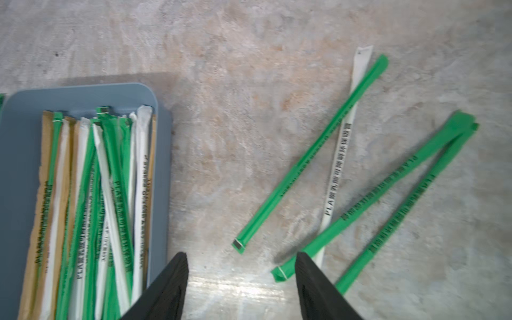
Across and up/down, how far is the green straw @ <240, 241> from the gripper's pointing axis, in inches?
Move 0.2 inches left and 2.7 inches down.
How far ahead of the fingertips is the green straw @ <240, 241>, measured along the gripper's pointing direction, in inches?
Around 2.8 inches forward.
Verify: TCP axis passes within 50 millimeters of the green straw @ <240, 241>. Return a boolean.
false
